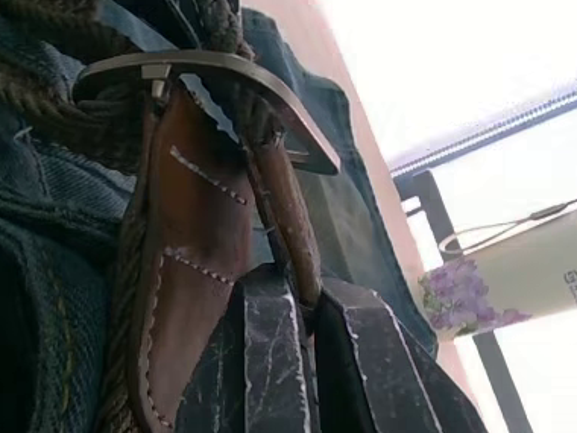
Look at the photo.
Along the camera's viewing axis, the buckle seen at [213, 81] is 10.4 cm out.
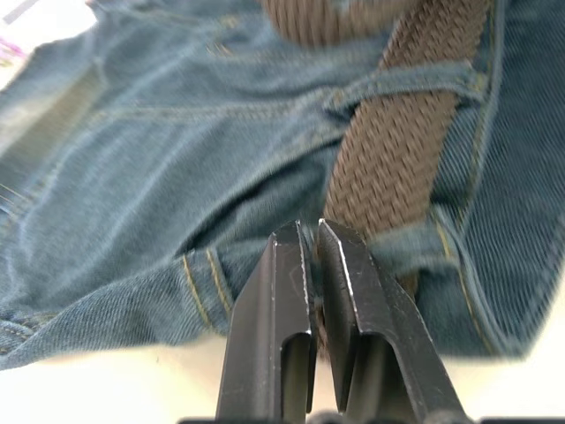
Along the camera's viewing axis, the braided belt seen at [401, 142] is 10.0 cm out.
